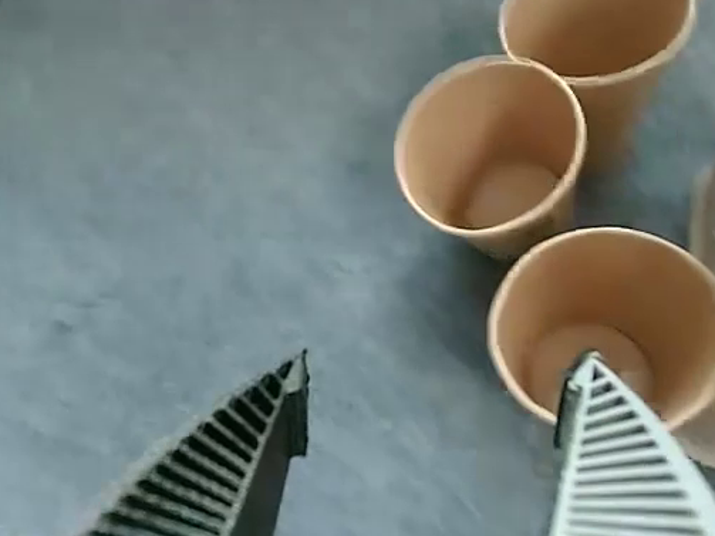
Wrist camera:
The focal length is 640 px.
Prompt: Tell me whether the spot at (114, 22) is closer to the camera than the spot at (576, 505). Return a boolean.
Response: false

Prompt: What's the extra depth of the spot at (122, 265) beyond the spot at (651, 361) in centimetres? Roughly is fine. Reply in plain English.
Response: The spot at (122, 265) sits 9 cm further back.

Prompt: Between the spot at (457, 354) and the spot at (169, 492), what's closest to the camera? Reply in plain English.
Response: Looks like the spot at (169, 492).

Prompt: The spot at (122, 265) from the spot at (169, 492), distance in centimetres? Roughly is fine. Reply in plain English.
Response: About 29 cm.

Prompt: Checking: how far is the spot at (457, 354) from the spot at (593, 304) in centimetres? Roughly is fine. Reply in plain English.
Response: About 6 cm.

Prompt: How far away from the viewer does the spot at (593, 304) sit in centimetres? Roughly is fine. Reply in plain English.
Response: Depth: 28 cm.

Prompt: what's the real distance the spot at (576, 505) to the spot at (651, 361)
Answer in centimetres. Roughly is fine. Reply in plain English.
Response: Straight line: 21 cm.

